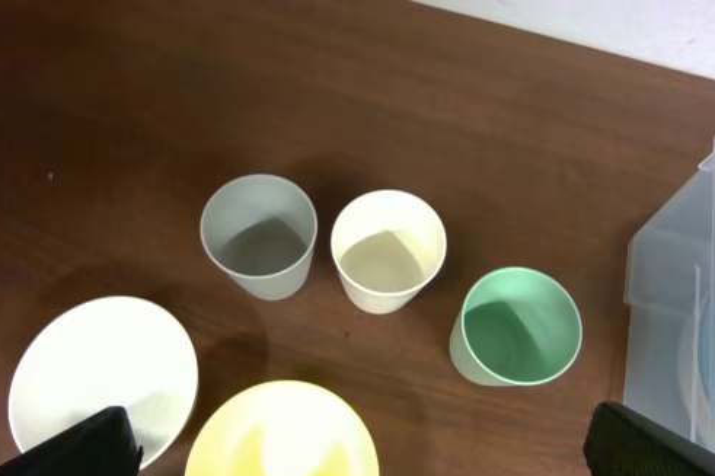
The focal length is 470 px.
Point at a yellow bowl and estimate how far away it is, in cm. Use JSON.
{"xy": [283, 460], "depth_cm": 33.4}
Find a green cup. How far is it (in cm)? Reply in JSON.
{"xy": [516, 339], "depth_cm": 37.2}
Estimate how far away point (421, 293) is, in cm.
39.3
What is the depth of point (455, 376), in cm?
36.9
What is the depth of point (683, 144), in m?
0.466
